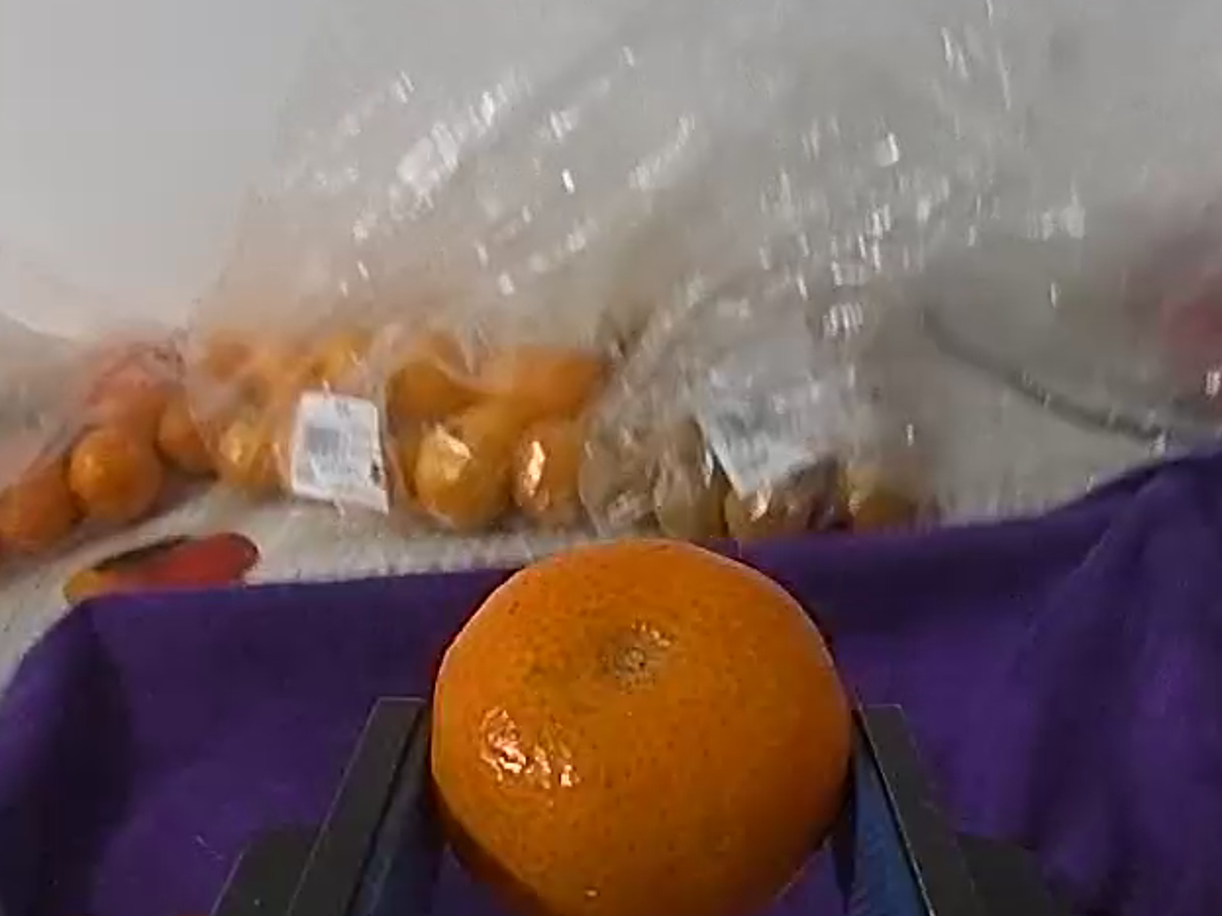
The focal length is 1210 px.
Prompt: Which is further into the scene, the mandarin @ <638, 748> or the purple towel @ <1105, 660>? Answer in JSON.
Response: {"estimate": "purple towel"}

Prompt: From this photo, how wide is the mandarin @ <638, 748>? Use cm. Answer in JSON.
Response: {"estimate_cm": 4}

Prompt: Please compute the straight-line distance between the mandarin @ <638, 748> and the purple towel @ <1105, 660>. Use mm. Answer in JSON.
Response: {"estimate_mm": 198}

